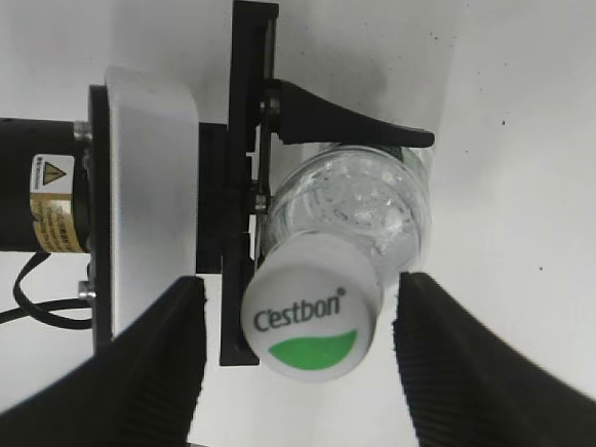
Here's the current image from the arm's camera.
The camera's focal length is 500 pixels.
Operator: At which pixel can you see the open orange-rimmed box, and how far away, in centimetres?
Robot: This photo doesn't show any open orange-rimmed box.
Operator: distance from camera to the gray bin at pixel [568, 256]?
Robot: This photo doesn't show any gray bin.
